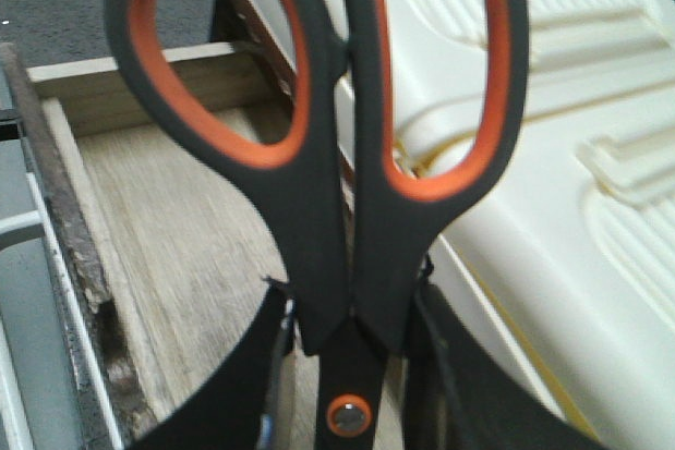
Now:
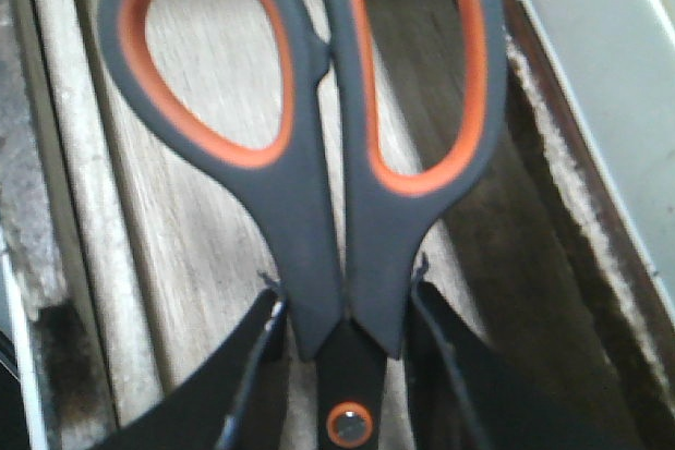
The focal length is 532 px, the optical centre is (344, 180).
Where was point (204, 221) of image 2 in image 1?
[169, 280]
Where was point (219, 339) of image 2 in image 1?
[187, 350]
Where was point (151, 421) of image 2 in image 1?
on the gripper
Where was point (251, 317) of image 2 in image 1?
on the gripper
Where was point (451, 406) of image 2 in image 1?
on the gripper
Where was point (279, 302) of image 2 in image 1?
on the gripper
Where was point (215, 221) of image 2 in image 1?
[176, 279]
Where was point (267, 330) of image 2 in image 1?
on the gripper
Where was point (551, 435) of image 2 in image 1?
on the gripper
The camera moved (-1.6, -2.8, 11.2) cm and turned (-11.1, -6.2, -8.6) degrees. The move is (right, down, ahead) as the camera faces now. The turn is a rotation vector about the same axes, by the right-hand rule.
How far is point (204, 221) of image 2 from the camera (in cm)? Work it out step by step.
In image 1: (169, 280)
Lens distortion: small
Without the rotation = (169, 280) rotated by (11.1, 6.2, 8.6) degrees = (228, 153)
Parallax in y = 153 − 221 = -68 px
Pixels from centre = 153 − 180 = -27 px
Depth = (focal length × move down − pixels from centre × move ahead) ÷ parallax = (532 × (-2.8) − (-27) × 11.2) ÷ (-68) = (-1489.6 − (-302.4)) ÷ (-68) = -1187.2 ÷ (-68) = 17.5 cm
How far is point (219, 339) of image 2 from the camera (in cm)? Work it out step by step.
In image 1: (187, 350)
Lens distortion: small
Without the rotation = (187, 350) rotated by (11.1, 6.2, 8.6) degrees = (238, 220)
Parallax in y = 220 − 339 = -119 px
Pixels from centre = 220 − 180 = 40 px
Depth = (focal length × move down − pixels from centre × move ahead) ÷ parallax = (532 × (-2.8) − 40 × 11.2) ÷ (-119) = (-1489.6 − 448) ÷ (-119) = -1937.6 ÷ (-119) = 16.3 cm
